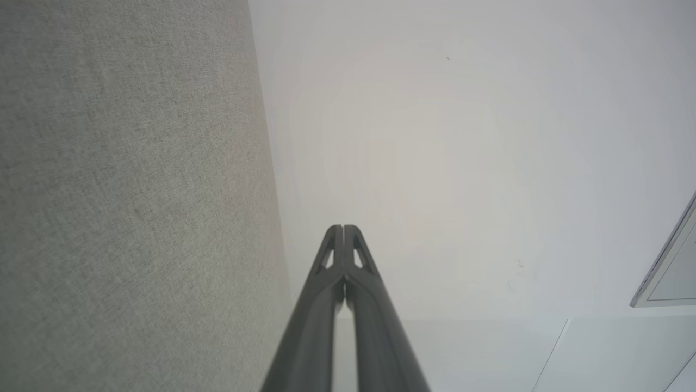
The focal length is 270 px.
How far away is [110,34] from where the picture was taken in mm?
145

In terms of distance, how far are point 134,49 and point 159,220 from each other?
11.1cm

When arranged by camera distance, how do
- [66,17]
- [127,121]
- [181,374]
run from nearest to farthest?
[66,17]
[127,121]
[181,374]

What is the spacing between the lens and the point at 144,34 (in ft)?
0.557

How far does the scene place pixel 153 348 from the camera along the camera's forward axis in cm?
17.7

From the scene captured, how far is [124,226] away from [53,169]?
0.162 ft

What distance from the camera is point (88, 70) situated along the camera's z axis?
13.4cm

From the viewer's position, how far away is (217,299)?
251 mm

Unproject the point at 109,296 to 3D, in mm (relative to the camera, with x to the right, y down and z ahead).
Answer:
(-136, 63, 147)

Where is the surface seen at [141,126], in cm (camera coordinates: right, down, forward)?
(-13.3, -3.9, 16.9)

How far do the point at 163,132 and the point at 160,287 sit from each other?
0.109 m

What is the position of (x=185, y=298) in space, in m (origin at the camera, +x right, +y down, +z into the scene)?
(-0.128, 0.088, 0.207)

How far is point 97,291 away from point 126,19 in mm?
161

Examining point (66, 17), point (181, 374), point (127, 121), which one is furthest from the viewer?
point (181, 374)

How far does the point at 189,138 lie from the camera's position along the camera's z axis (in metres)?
0.214

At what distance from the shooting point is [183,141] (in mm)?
207

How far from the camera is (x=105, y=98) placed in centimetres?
14.3

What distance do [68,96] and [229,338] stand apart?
252mm

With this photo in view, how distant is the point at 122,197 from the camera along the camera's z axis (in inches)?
6.09

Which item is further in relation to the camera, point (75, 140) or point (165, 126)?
point (165, 126)

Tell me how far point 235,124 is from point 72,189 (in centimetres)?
17.8

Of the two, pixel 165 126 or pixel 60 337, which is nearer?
pixel 60 337
